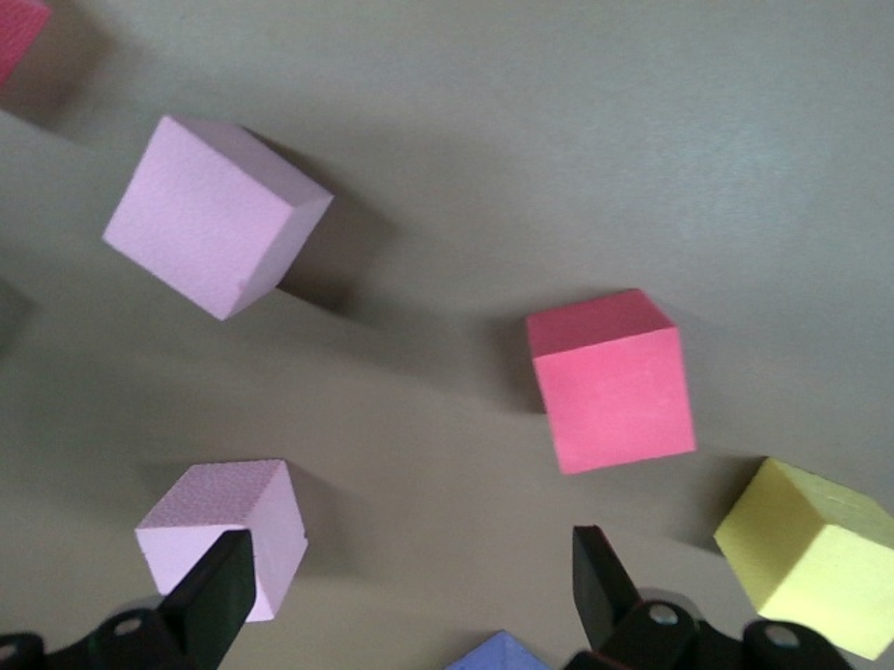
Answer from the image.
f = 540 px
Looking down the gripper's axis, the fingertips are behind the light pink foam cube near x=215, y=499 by 12.2 centimetres.
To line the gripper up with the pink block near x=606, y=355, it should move 7.6 centimetres right and 4.5 centimetres up.
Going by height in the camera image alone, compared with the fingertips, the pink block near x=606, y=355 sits higher.
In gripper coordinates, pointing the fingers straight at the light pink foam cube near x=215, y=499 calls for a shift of 11.4 centimetres left and 4.1 centimetres down.
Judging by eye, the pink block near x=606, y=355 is 22.3 centimetres from the camera.
